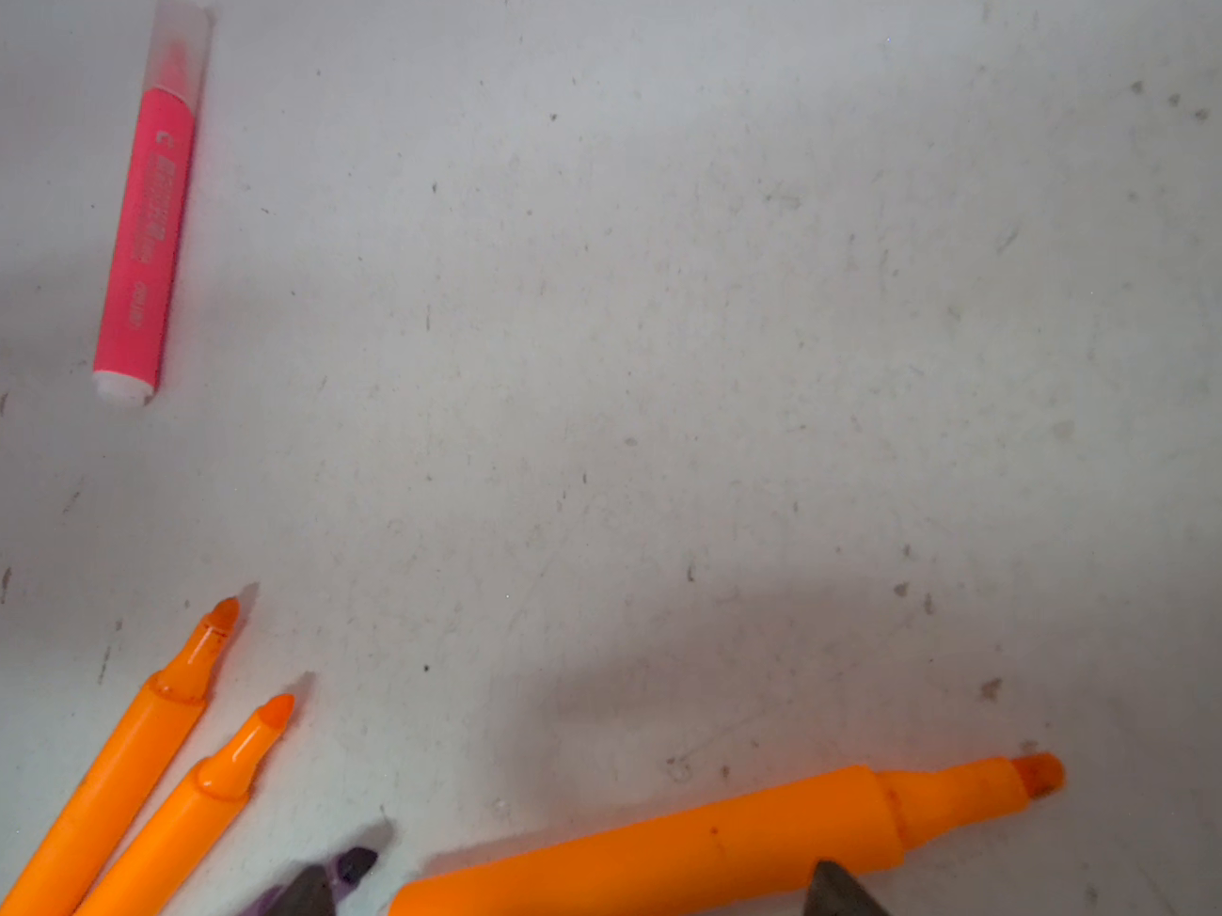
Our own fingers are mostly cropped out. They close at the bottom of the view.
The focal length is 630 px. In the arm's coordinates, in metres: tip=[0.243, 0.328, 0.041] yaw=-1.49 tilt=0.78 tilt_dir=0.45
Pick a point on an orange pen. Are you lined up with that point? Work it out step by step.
Orange pen: pixel (686, 862)
Where the gripper would land if it went straight down: (606, 869)
Error right in the picture: about 0.014 m
Error up in the picture: about 0.003 m
Picture right, in the arm's axes = (cos(yaw), sin(yaw)) = (cos(-1.49), sin(-1.49)) = (0.081, -0.997)
Picture up, in the arm's axes = (-sin(yaw), cos(yaw)) = (0.997, 0.081)
Move = error right * picture right + error up * picture up = 0.014 * (0.081, -0.997) + 0.003 * (0.997, 0.081) = (0.004, -0.014) m
Goal = tip + move = (0.243, 0.328) + (0.004, -0.014) = (0.247, 0.314) m
Length of the move = sqrt(0.004^2 + (-0.014)^2) = 0.015 m
Lined up (within 0.02 m)? 0.015 < 0.02, so yes
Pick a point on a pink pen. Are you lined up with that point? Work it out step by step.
Pink pen: pixel (128, 354)
Where the gripper would land if it went straight down: (606, 869)
Error right in the picture: about -0.148 m
Error up in the picture: about 0.124 m
Picture right, in the arm's axes = (cos(yaw), sin(yaw)) = (cos(-1.49), sin(-1.49)) = (0.081, -0.997)
Picture up, in the arm's axes = (-sin(yaw), cos(yaw)) = (0.997, 0.081)
Move = error right * picture right + error up * picture up = -0.148 * (0.081, -0.997) + 0.124 * (0.997, 0.081) = (0.112, 0.158) m
Goal = tip + move = (0.243, 0.328) + (0.112, 0.158) = (0.355, 0.486) m
Length of the move = sqrt(0.112^2 + 0.158^2) = 0.194 m
Lined up (within 0.02 m)? 0.194 >= 0.02, so no
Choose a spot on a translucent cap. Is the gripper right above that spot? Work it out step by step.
Translucent cap: pixel (184, 28)
Where the gripper would land if it went straight down: (606, 869)
Error right in the picture: about -0.151 m
Error up in the picture: about 0.244 m
Picture right, in the arm's axes = (cos(yaw), sin(yaw)) = (cos(-1.49), sin(-1.49)) = (0.081, -0.997)
Picture up, in the arm's axes = (-sin(yaw), cos(yaw)) = (0.997, 0.081)
Move = error right * picture right + error up * picture up = -0.151 * (0.081, -0.997) + 0.244 * (0.997, 0.081) = (0.231, 0.170) m
Goal = tip + move = (0.243, 0.328) + (0.231, 0.170) = (0.474, 0.498) m
Length of the move = sqrt(0.231^2 + 0.170^2) = 0.287 m
Lined up (within 0.02 m)? 0.287 >= 0.02, so no
